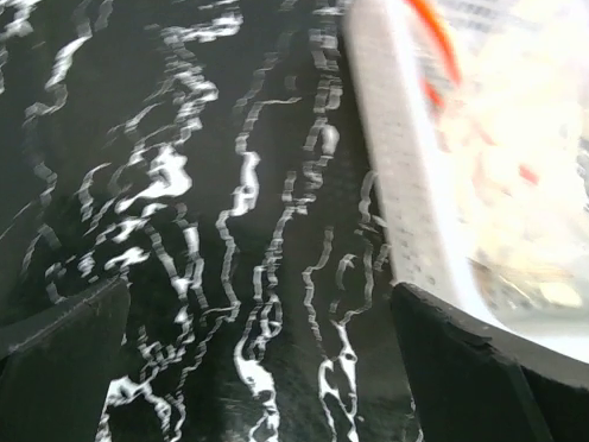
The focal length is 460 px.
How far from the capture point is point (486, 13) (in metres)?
0.444

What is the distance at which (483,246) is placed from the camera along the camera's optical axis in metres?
0.367

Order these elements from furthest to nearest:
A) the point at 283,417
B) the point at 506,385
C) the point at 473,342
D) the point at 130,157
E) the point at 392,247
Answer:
the point at 392,247 → the point at 130,157 → the point at 283,417 → the point at 473,342 → the point at 506,385

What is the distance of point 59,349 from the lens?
9.7cm

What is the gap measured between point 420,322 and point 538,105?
1.324ft

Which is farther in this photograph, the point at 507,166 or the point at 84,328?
the point at 507,166

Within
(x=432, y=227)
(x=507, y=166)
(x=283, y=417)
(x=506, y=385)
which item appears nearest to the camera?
(x=506, y=385)

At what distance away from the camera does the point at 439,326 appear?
0.115 meters

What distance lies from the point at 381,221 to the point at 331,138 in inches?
2.99

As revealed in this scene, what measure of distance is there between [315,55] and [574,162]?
245mm

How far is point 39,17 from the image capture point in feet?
1.049

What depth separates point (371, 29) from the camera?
12.88 inches

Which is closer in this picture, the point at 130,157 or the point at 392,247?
the point at 130,157

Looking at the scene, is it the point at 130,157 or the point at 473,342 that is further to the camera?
the point at 130,157

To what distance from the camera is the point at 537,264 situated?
14.87 inches

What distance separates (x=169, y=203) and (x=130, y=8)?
167 mm

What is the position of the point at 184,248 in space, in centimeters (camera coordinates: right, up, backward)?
(-6.9, -1.8, -28.8)

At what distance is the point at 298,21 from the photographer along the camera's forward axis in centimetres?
40.7

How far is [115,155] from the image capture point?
0.297 m

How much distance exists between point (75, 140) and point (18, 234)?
7.2 cm

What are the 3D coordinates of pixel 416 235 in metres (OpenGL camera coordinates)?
(0.069, -0.009, -0.270)

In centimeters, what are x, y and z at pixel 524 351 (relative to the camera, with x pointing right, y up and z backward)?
(5.0, -2.8, -10.2)

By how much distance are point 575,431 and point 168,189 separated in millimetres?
271
